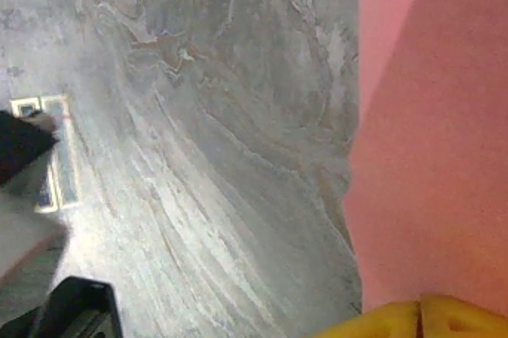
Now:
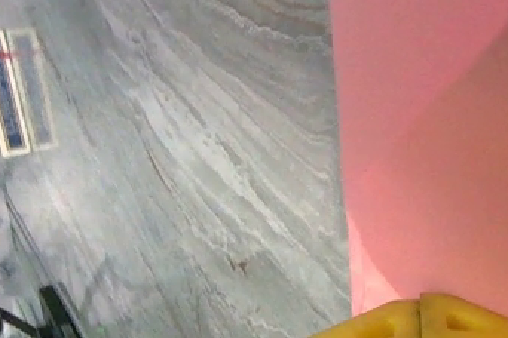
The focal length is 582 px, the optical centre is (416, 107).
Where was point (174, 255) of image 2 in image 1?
[182, 326]
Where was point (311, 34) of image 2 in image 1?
[289, 168]
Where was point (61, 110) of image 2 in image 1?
[87, 178]
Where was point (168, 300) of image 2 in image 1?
out of view
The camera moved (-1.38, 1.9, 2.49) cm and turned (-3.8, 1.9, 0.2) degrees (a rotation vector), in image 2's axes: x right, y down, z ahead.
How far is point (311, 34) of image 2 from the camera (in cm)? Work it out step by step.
Same point in image 1: (289, 168)
Lens distortion: small
With the camera's turn undone = (289, 168) rotated by (3.8, -1.9, -0.2) degrees = (269, 130)
Disparity in y = 130 − 34 = 96 px
Pixels from centre = 130 − 107 = 23 px
Depth = (focal length × move down − pixels from centre × move ahead) ÷ disparity = (582 × 1.9 − 23 × 2.49) ÷ 96 = (1105.8 − 57.27) ÷ 96 = 1048.53 ÷ 96 = 10.9 cm
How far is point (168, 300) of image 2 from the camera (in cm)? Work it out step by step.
Same point in image 1: out of view, so can't triangulate
Estimated depth ≈ 21.8 cm
